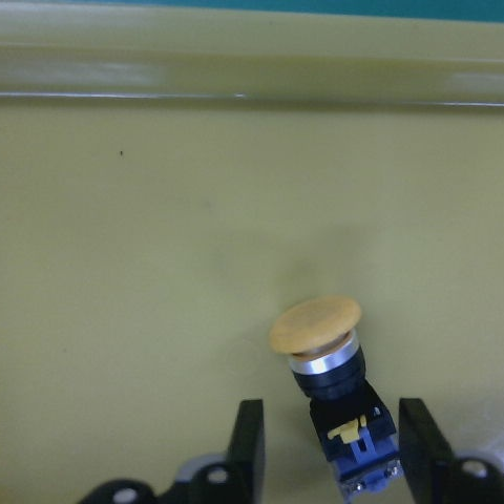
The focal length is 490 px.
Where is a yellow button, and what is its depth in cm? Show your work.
Location: (315, 322)
Edges: (270, 341), (359, 305)
Size in pixels = √((359 − 270)² + (341 − 305)²) = 96 px
Physical size ≈ 3.7 cm
Distance from the camera = focal length × physical size ÷ size in pixels = 490 × 3.7 ÷ 96 = 18.9 cm
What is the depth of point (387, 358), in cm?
22.2
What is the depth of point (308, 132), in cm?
19.7
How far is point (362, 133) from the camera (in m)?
0.201
